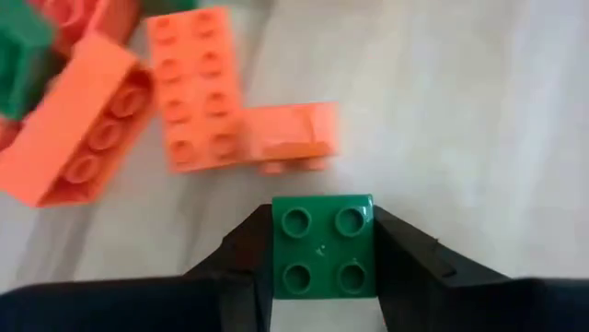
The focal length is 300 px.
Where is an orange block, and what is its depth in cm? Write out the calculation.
Pixel: (62, 158)
Edges: (28, 204), (134, 56)
Span in pixels = sqrt((134 - 28)**2 + (204 - 56)**2) = 182 px
Physical span ~ 6.3 cm
Depth = focal length * physical span / span in pixels = 300 * 6.3 / 182 = 10.4 cm
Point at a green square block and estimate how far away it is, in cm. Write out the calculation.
Pixel: (324, 230)
Edges: (322, 197), (325, 298)
Span in pixels = sqrt((325 - 322)**2 + (298 - 197)**2) = 101 px
Physical span ~ 3.0 cm
Depth = focal length * physical span / span in pixels = 300 * 3.0 / 101 = 8.9 cm
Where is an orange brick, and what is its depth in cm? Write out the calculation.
Pixel: (291, 129)
Edges: (249, 141), (336, 135)
Span in pixels = sqrt((336 - 249)**2 + (141 - 135)**2) = 87 px
Physical span ~ 3.0 cm
Depth = focal length * physical span / span in pixels = 300 * 3.0 / 87 = 10.3 cm
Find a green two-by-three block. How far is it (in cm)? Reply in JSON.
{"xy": [31, 64], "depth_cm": 9.8}
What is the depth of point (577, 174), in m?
0.131
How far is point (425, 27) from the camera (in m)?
0.134
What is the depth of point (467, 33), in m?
0.134
